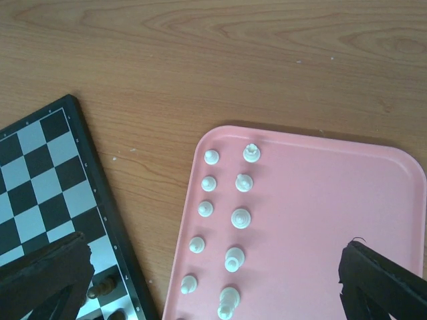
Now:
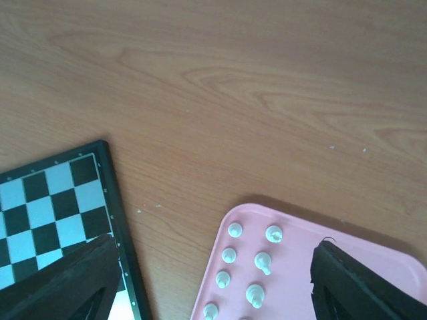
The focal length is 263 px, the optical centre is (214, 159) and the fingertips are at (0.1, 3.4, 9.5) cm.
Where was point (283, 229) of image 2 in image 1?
[260, 147]
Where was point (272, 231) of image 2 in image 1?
[250, 151]
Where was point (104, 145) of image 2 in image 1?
[73, 99]
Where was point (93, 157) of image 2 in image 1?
[62, 111]
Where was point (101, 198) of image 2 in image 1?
[74, 148]
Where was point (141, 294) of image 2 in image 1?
[124, 239]
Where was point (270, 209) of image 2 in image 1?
[245, 128]
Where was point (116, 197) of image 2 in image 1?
[89, 146]
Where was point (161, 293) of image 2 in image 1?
[144, 237]
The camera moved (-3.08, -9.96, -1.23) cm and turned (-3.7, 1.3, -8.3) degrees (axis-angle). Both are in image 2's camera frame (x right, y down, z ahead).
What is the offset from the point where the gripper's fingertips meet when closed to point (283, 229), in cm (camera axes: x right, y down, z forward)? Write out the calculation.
Same point in image 1: (260, 147)
Lens distortion: small
With the camera's turn undone = (260, 147) rotated by (3.7, -1.3, 8.3) degrees = (257, 136)
Parallax in y = 136 - 229 = -93 px
Pixels from centre = 136 - 159 = -23 px
Depth = (focal length * move down - pixels from centre * move ahead) / parallax = (263 * (-9.96) - (-23) * (-1.23)) / (-93) = (-2619.48 - 28.29) / (-93) = -2647.77 / (-93) = 28.5 cm
Right of the camera = (x - centre x) * depth / focal length = (283 - 214) * 28.5 / 263 = 7.5 cm
Down from the camera = (y - centre y) * depth / focal length = (229 - 159) * 28.5 / 263 = 7.6 cm
Offset = (right, down, depth) - fingertips = (7.5, 7.6, 28.5) - (0.1, 3.4, 9.5) = (7.4, 4.2, 19.0) cm
Is that point where the fingertips would close? no
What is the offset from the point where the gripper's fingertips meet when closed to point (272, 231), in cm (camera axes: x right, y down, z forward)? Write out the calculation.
Same point in image 1: (250, 151)
Lens distortion: small
With the camera's turn undone = (250, 151) rotated by (3.7, -1.3, 8.3) degrees = (246, 139)
Parallax in y = 139 - 231 = -92 px
Pixels from centre = 139 - 159 = -20 px
Depth = (focal length * move down - pixels from centre * move ahead) / parallax = (263 * (-9.96) - (-20) * (-1.23)) / (-92) = (-2619.48 - 24.6) / (-92) = -2644.08 / (-92) = 28.7 cm
Right of the camera = (x - centre x) * depth / focal length = (272 - 214) * 28.7 / 263 = 6.3 cm
Down from the camera = (y - centre y) * depth / focal length = (231 - 159) * 28.7 / 263 = 7.9 cm
Offset = (right, down, depth) - fingertips = (6.3, 7.9, 28.7) - (0.1, 3.4, 9.5) = (6.2, 4.5, 19.2) cm
Is that point where the fingertips would close? no
